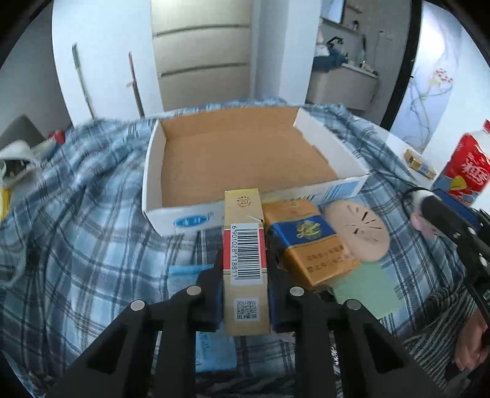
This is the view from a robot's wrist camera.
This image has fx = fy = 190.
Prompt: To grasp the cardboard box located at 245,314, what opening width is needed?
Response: about 2.2 cm

